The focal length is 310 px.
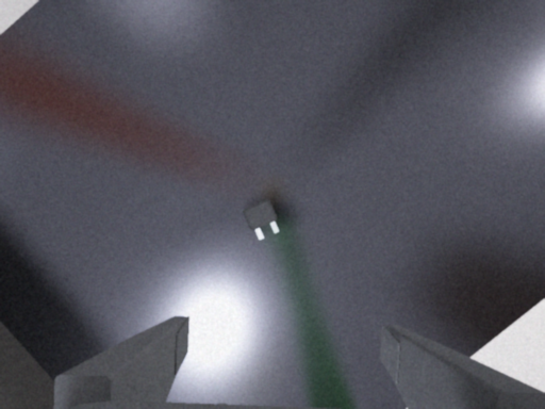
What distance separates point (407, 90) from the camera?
0.412 meters

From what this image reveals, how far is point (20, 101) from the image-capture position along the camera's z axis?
1.356 ft

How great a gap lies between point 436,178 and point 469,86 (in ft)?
0.425

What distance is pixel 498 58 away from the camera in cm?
40.9

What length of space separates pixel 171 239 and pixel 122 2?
0.323 meters

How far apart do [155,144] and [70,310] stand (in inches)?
10.27

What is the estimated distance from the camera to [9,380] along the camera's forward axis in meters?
0.514

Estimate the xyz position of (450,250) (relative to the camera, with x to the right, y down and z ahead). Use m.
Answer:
(0.246, 0.064, 0.422)

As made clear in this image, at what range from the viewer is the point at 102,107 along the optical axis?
1.356 ft

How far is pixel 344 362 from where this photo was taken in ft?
1.409

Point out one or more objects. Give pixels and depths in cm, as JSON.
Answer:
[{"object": "plug", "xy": [261, 216], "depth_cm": 39.7}]

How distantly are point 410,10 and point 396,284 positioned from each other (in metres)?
0.371

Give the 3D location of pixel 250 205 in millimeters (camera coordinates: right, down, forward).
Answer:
(-30, 1, 419)

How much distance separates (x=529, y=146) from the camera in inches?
16.33

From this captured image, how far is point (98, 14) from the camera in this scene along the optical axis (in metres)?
0.408
